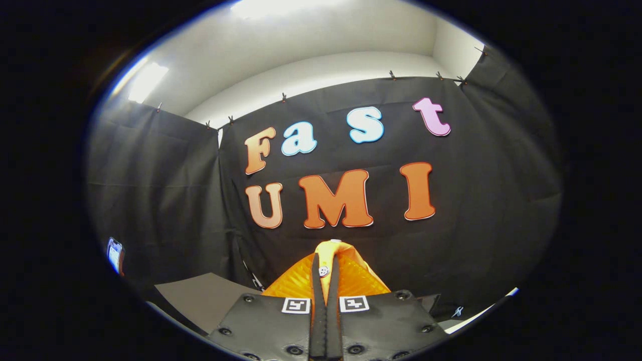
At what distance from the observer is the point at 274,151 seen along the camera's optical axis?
3.420 feet

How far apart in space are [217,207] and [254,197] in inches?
14.40

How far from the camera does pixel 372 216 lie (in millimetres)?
771

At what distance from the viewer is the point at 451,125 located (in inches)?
25.72

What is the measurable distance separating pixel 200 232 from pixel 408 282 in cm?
138.8

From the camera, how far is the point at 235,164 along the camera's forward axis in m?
1.179

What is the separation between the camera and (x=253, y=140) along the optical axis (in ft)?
3.700

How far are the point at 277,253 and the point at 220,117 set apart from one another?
170.3 centimetres

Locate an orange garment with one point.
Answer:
(328, 278)

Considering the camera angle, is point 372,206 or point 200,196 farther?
point 200,196

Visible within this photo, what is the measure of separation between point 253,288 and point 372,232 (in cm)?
113.2

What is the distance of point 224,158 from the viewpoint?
1223mm

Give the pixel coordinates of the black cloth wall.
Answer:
(481, 200)

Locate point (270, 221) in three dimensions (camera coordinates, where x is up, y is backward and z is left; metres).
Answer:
(-0.254, -1.009, 0.356)

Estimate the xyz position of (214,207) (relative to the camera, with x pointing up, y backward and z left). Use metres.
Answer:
(-0.178, -1.063, 0.856)

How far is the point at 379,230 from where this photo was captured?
0.751m

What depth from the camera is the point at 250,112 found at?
4.103ft

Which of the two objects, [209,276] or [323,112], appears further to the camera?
[323,112]

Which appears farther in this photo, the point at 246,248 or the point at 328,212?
the point at 246,248
